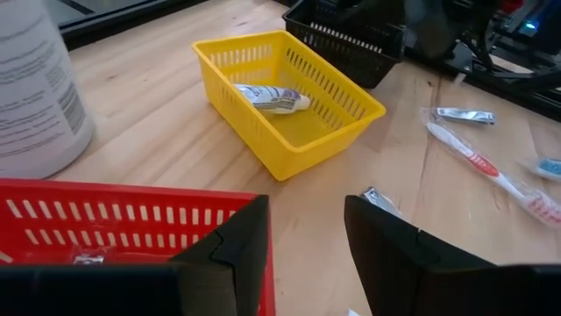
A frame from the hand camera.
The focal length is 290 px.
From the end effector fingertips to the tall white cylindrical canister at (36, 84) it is 6.9in.
